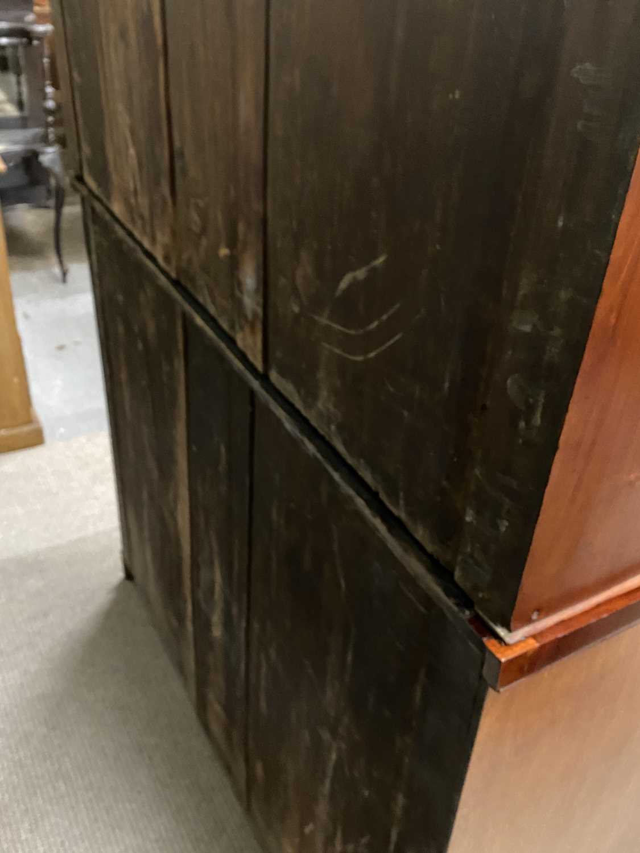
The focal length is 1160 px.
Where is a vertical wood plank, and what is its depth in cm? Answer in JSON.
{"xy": [149, 429], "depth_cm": 197.7}
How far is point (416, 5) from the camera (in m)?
1.307
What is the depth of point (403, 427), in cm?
140.3
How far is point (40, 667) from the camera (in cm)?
220.2
